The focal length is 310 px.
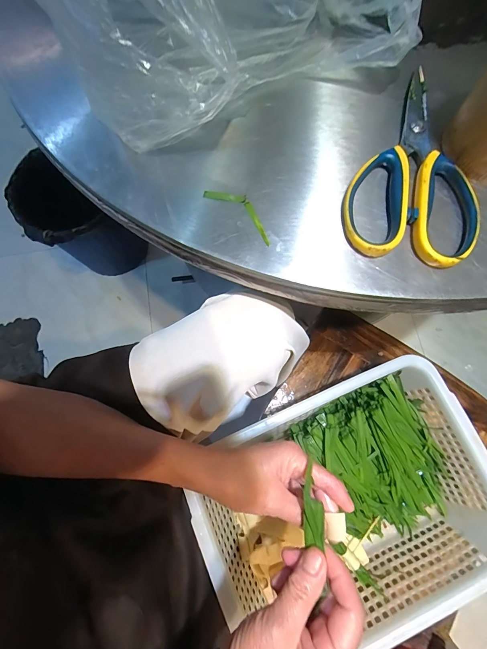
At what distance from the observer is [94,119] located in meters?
0.707

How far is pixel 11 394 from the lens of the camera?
0.930ft

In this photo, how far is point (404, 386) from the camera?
0.445 metres

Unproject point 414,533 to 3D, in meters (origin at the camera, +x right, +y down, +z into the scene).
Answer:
(0.243, 0.296, 0.438)

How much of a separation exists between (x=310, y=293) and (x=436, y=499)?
41.5 cm

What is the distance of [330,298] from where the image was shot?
0.252 meters

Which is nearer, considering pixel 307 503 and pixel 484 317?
pixel 307 503

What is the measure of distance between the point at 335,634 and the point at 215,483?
130mm

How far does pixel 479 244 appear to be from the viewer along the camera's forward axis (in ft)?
0.798

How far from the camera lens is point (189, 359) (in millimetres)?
293

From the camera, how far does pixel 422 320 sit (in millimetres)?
937

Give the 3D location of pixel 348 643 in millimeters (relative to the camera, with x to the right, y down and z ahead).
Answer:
(72, 220, 213)

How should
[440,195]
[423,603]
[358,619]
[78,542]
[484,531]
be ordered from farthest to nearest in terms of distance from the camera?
1. [484,531]
2. [423,603]
3. [78,542]
4. [440,195]
5. [358,619]

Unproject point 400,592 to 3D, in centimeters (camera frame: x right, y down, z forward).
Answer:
(18.9, 32.4, 37.4)

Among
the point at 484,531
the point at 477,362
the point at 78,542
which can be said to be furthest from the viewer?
the point at 477,362

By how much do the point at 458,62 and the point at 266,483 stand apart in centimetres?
42.8

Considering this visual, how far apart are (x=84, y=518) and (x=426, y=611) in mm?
386

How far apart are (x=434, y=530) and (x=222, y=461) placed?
365mm

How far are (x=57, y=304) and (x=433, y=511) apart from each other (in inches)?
43.76

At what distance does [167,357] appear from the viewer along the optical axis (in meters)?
0.304

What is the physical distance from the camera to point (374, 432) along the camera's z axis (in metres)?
0.399

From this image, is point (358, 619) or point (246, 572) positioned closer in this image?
point (358, 619)
